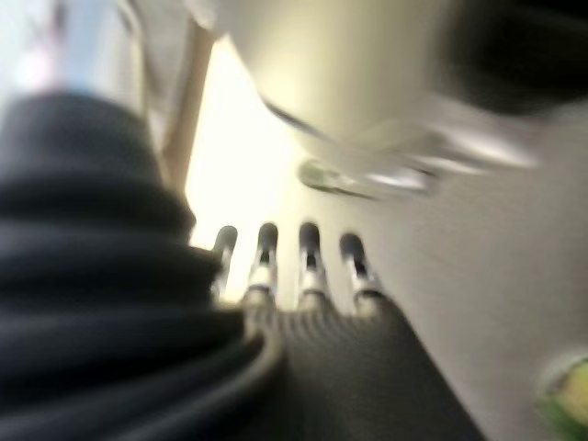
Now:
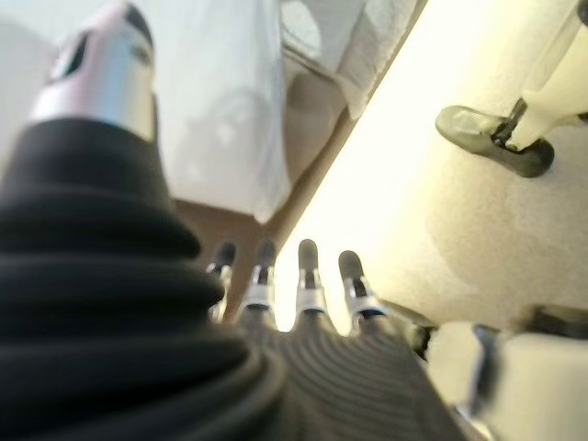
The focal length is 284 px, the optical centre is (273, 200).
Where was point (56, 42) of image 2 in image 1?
out of view
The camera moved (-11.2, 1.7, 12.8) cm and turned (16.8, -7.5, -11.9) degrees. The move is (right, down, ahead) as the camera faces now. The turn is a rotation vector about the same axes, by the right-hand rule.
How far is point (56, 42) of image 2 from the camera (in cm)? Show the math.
Match in image 1: out of view, so can't triangulate
Depth by eye: about 24.6 cm
